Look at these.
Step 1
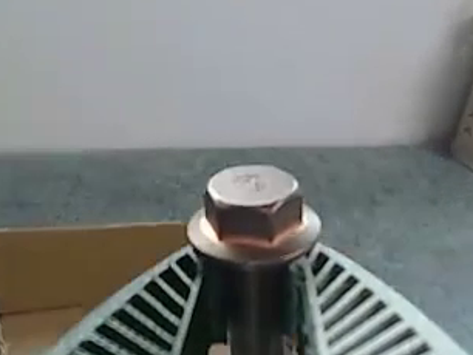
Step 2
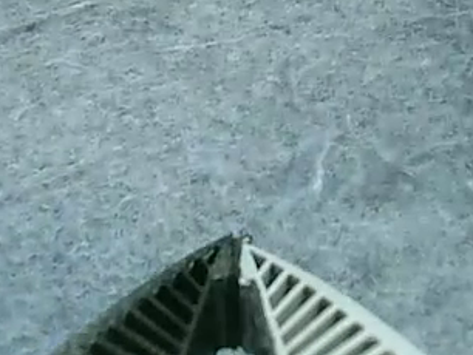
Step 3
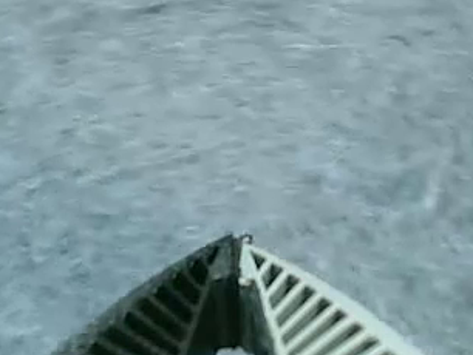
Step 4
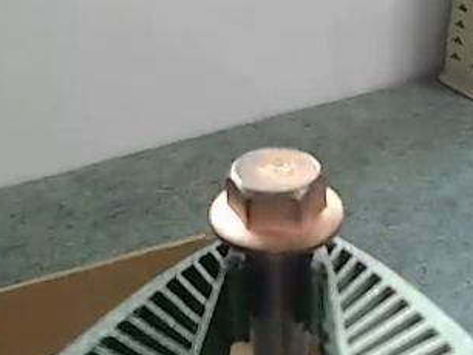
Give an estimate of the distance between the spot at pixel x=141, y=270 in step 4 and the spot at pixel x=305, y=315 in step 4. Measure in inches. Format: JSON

{"result_in": 9.3}

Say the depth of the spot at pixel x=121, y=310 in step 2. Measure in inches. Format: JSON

{"result_in": 4.3}

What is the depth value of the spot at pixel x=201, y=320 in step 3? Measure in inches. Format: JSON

{"result_in": 4.4}

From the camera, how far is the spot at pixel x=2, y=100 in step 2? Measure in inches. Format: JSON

{"result_in": 7.6}

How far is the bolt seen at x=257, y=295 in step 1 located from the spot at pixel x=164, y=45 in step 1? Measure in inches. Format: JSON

{"result_in": 17.5}

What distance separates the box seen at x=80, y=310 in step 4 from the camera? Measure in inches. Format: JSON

{"result_in": 13.5}

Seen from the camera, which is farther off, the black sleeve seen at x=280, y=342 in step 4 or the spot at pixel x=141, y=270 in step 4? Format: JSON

{"result": "spot at pixel x=141, y=270 in step 4"}

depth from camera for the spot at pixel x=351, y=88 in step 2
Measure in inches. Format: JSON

{"result_in": 7.3}

